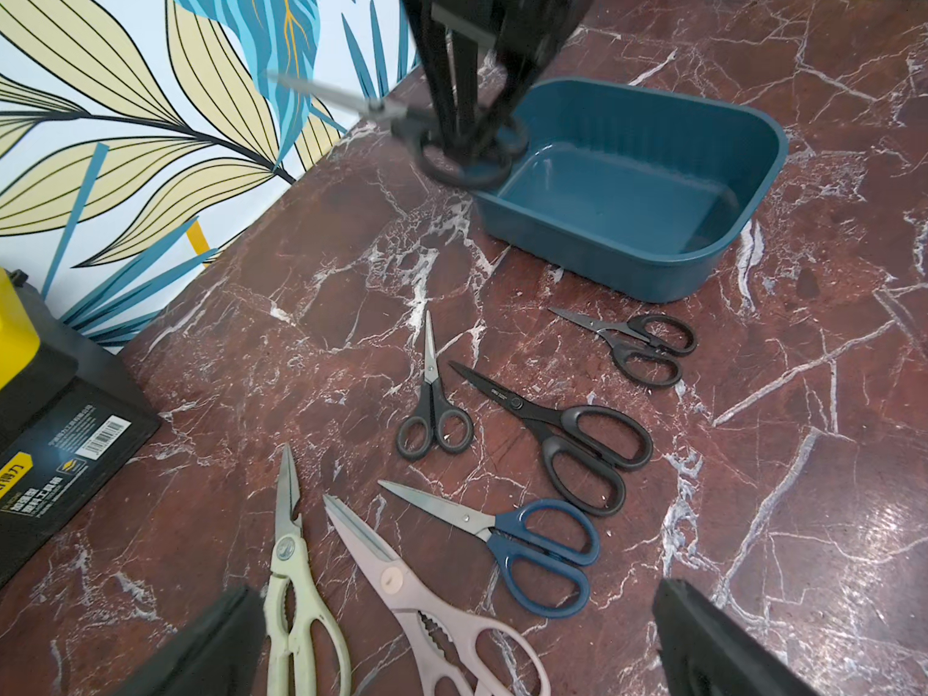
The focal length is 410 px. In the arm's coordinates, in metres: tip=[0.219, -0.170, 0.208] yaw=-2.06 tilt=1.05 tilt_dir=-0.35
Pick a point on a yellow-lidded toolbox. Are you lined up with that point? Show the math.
Yellow-lidded toolbox: pixel (12, 416)
Spot straight below the gripper: (533, 623)
Gap right in the picture ≈ -0.370 m
Gap up in the picture ≈ 0.126 m
Picture right, in the arm's axes = (cos(yaw), sin(yaw)) = (cos(-2.06), sin(-2.06)) = (-0.470, -0.883)
Picture up, in the arm's axes = (-sin(yaw), cos(yaw)) = (0.883, -0.470)
Move = gap right × picture right + gap up × picture up = -0.370 × (-0.470, -0.883) + 0.126 × (0.883, -0.470) = (0.285, 0.267) m
Target = tip + move = (0.219, -0.170) + (0.285, 0.267) = (0.504, 0.097) m
Length of the move = √(0.285² + 0.267²) = 0.391 m
Lined up (within 0.02 m)? 0.391 ≥ 0.02, so no
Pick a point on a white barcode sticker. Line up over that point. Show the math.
White barcode sticker: pixel (113, 426)
Spot straight below the gripper: (533, 623)
Gap right in the picture ≈ -0.368 m
Gap up in the picture ≈ 0.149 m
Picture right, in the arm's axes = (cos(yaw), sin(yaw)) = (cos(-2.06), sin(-2.06)) = (-0.470, -0.883)
Picture up, in the arm's axes = (-sin(yaw), cos(yaw)) = (0.883, -0.470)
Move = gap right × picture right + gap up × picture up = -0.368 × (-0.470, -0.883) + 0.149 × (0.883, -0.470) = (0.305, 0.255) m
Target = tip + move = (0.219, -0.170) + (0.305, 0.255) = (0.524, 0.085) m
Length of the move = √(0.305² + 0.255²) = 0.398 m
Lined up before the move (within 0.02 m)? 0.398 ≥ 0.02, so no
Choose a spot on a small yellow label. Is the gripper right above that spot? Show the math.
Small yellow label: pixel (0, 484)
Spot straight below the gripper: (533, 623)
Gap right in the picture ≈ -0.415 m
Gap up in the picture ≈ 0.090 m
Picture right, in the arm's axes = (cos(yaw), sin(yaw)) = (cos(-2.06), sin(-2.06)) = (-0.470, -0.883)
Picture up, in the arm's axes = (-sin(yaw), cos(yaw)) = (0.883, -0.470)
Move = gap right × picture right + gap up × picture up = -0.415 × (-0.470, -0.883) + 0.090 × (0.883, -0.470) = (0.275, 0.324) m
Target = tip + move = (0.219, -0.170) + (0.275, 0.324) = (0.494, 0.154) m
Length of the move = √(0.275² + 0.324²) = 0.425 m
Lined up (within 0.02 m)? 0.425 ≥ 0.02, so no
